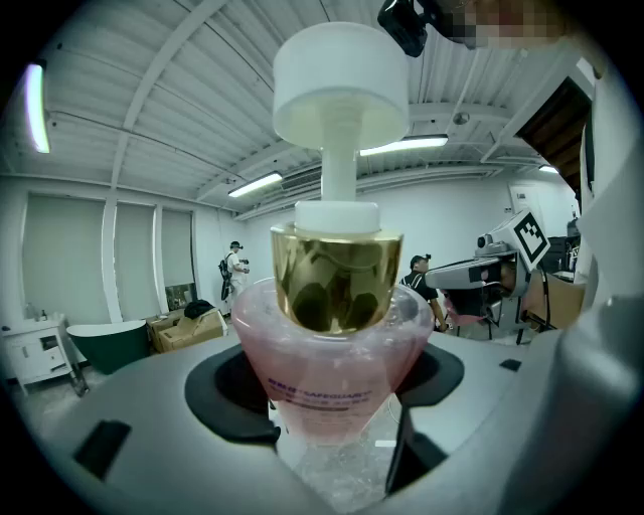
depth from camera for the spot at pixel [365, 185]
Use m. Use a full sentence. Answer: The spot at pixel [365, 185] is at a depth of 2.624 meters.
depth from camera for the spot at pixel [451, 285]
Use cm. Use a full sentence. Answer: The spot at pixel [451, 285] appears at a camera distance of 15.5 centimeters.
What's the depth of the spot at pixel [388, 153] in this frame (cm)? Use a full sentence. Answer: The spot at pixel [388, 153] has a depth from the camera of 216.3 centimeters.
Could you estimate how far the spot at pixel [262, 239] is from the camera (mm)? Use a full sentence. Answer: From the lens, the spot at pixel [262, 239] is about 3842 millimeters away.
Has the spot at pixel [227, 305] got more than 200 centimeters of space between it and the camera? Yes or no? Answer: yes
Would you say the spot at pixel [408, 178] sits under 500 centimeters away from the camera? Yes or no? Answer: yes
